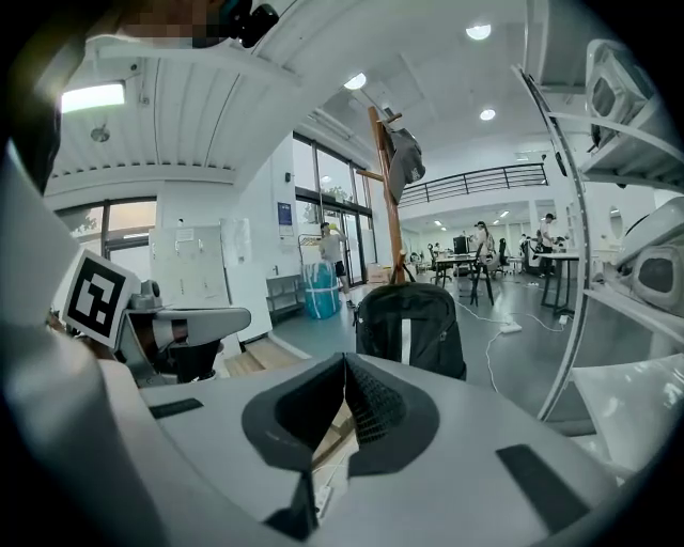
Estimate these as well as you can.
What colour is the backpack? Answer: Black
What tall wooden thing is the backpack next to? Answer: A coat stand
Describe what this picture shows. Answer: A fisheye view of a bright indoor workspace with a black backpack by a wooden stand, shelves on the right, and people and tables in the background.
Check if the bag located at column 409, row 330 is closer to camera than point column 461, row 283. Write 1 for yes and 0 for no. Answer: 1
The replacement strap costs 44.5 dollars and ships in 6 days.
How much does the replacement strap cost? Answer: The replacement strap costs 44.5 dollars.
